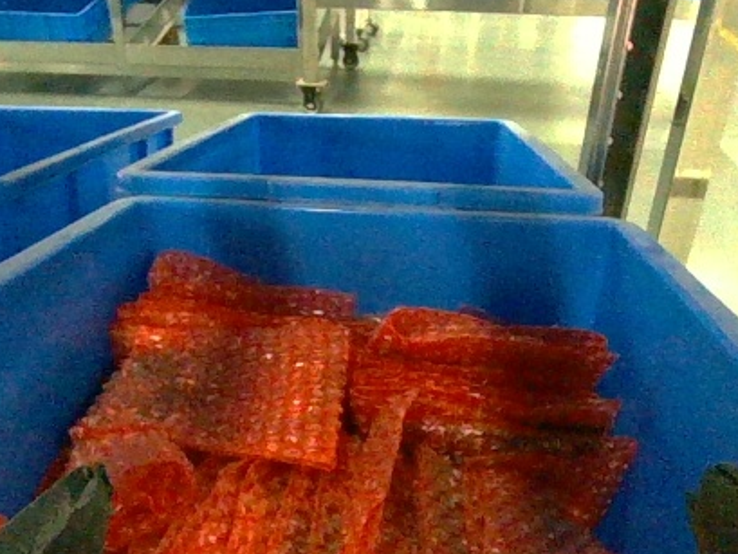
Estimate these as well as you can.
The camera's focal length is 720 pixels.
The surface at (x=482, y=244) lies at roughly 19.4 in from the camera.
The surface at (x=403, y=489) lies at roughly 13.6 in from the camera.
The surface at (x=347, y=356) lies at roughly 16.2 in from the camera.
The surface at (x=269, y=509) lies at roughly 12.0 in from the camera.
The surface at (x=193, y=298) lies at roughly 18.0 in from the camera.
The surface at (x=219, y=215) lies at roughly 19.4 in from the camera.
